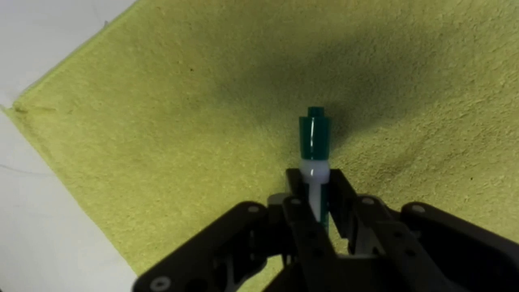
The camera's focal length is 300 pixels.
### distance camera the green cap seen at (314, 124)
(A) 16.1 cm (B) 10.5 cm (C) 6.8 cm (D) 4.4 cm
A

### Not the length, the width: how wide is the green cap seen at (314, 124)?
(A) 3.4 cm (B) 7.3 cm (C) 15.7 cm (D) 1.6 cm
D

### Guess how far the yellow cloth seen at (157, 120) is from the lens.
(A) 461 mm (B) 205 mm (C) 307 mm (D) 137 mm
B

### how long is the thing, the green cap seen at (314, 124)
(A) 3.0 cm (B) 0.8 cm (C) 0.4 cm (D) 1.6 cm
A

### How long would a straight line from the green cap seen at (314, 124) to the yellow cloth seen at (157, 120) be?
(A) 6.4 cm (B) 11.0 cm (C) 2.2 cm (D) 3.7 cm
B

